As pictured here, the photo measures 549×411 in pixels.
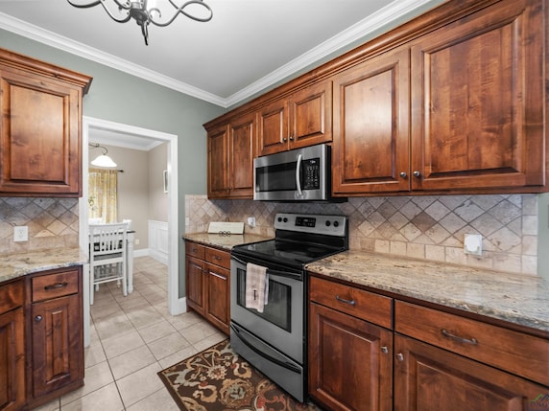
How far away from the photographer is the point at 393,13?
1800mm

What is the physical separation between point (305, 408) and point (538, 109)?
202cm

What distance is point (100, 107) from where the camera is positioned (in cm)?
218

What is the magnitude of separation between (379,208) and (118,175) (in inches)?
224

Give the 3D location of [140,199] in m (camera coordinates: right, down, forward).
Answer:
(-3.36, -0.14, 5.68)

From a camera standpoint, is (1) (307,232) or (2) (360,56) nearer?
(2) (360,56)

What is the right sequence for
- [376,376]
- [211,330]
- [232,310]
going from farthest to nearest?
1. [211,330]
2. [232,310]
3. [376,376]

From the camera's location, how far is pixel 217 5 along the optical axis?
168 centimetres

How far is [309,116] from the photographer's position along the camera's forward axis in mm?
1888

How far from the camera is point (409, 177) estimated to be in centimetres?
143

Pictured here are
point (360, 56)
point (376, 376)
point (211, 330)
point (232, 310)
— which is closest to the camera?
point (376, 376)

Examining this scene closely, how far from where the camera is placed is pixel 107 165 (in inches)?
166

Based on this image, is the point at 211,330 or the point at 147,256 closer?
the point at 211,330

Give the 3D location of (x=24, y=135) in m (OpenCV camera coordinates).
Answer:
(-1.76, -0.49, 1.55)

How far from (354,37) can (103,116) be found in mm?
2408

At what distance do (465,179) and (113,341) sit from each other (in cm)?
303

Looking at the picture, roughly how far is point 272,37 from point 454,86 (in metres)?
1.50

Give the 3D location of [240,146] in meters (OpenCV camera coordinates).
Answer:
(-0.38, -0.64, 2.51)

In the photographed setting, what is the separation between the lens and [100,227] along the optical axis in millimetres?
3060

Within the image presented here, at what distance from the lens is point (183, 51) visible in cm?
218

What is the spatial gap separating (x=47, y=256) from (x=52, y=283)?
36 centimetres

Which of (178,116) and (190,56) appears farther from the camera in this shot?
(178,116)

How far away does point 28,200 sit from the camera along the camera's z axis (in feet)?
5.98
